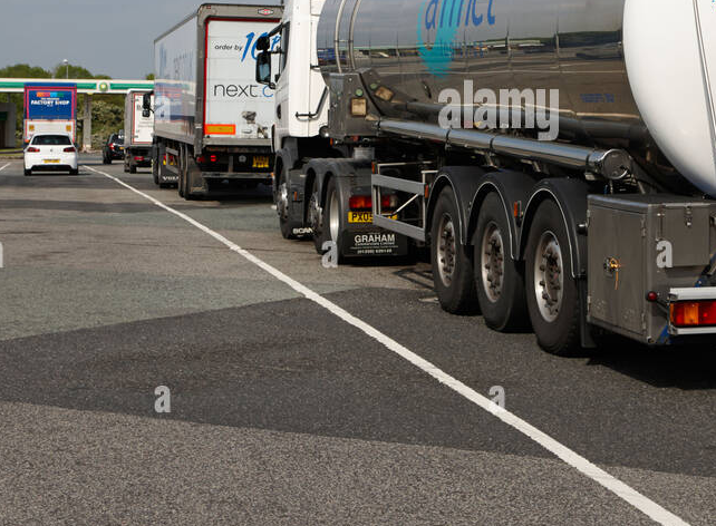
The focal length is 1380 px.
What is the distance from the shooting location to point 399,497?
618cm

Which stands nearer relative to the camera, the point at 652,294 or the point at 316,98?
the point at 652,294

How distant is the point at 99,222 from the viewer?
24031 millimetres

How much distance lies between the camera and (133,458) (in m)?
7.02

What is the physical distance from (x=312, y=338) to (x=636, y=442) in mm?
4069

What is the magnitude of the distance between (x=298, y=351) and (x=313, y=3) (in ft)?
31.2

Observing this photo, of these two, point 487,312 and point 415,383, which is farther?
point 487,312

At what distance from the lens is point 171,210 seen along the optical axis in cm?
2740

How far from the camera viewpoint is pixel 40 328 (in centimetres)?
1156

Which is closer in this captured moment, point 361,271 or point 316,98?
point 361,271

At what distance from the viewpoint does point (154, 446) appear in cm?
727

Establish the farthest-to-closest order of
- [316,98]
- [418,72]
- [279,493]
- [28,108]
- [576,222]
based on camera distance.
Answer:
[28,108]
[316,98]
[418,72]
[576,222]
[279,493]

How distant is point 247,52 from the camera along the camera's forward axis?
27.5 m

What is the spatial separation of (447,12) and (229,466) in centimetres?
637

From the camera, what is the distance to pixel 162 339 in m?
10.9

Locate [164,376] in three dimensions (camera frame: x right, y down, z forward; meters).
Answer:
(-1.26, 0.74, 9.32)

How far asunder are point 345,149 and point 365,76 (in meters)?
1.98

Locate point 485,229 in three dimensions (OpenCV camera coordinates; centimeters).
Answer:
(106, -28, 1141)

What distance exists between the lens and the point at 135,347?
1052cm

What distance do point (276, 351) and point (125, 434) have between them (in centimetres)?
273

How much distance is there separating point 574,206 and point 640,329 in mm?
1392

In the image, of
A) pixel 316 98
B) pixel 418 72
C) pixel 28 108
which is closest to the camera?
pixel 418 72

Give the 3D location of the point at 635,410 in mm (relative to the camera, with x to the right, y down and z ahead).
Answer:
(1620, 868, 8039)
